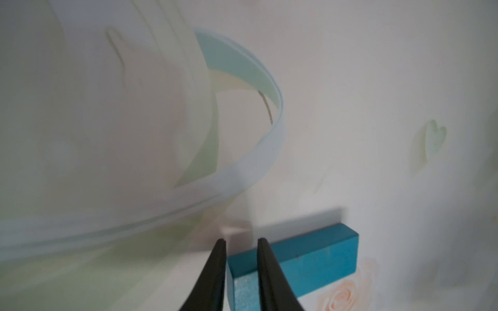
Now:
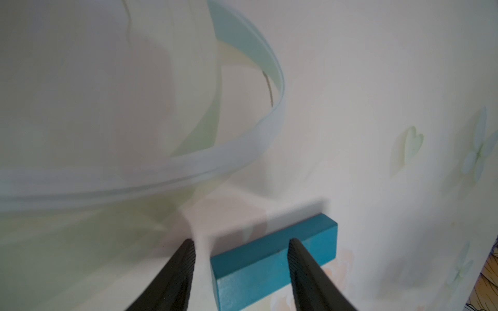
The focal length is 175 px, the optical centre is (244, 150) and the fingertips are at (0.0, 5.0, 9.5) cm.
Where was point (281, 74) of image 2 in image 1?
[278, 90]
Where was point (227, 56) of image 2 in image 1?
[220, 83]
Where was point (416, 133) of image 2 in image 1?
[437, 126]
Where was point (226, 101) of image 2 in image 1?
[224, 126]
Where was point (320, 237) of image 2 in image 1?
[338, 247]
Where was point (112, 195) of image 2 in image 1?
[124, 230]
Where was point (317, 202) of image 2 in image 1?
[334, 209]
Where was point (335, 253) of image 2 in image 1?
[357, 262]
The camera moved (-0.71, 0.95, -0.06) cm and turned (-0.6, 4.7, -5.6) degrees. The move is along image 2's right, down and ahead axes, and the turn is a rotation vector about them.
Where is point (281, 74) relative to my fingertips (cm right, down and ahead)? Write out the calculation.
Same point in image 1: (278, 90)
Lens distortion: small
Without the rotation = (278, 90) rotated by (0.6, -4.7, 5.6) degrees = (269, 92)
Shift in y = 92 - 74 = 18 px
Pixels from centre = 92 - 150 = -58 px
Depth = (focal length * move down - pixels from centre * move ahead) / shift = (175 * 0.95 - (-58) * (-0.06)) / 18 = (166.25 - 3.48) / 18 = 162.77 / 18 = 9.0 cm
Right of the camera: about 2.0 cm
Down from the camera: about -3.7 cm
From the fingertips = (right, down, depth) - fingertips = (2.0, -3.7, 9.0) - (0.0, 5.0, 9.5) = (2.0, -8.7, -0.5) cm
Is that point where the fingertips would close? no
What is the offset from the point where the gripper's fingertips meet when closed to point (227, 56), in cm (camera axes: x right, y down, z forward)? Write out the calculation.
Same point in image 1: (220, 83)
Lens distortion: small
Without the rotation = (220, 83) rotated by (0.6, -4.7, 5.6) degrees = (212, 77)
Shift in y = 77 - 56 = 21 px
Pixels from centre = 77 - 150 = -73 px
Depth = (focal length * move down - pixels from centre * move ahead) / shift = (175 * 0.95 - (-73) * (-0.06)) / 21 = (166.25 - 4.38) / 21 = 161.87 / 21 = 7.7 cm
Right of the camera: about -0.7 cm
Down from the camera: about -3.9 cm
From the fingertips = (right, down, depth) - fingertips = (-0.7, -3.9, 7.7) - (0.0, 5.0, 9.5) = (-0.7, -8.9, -1.8) cm
Is that point where the fingertips would close? no
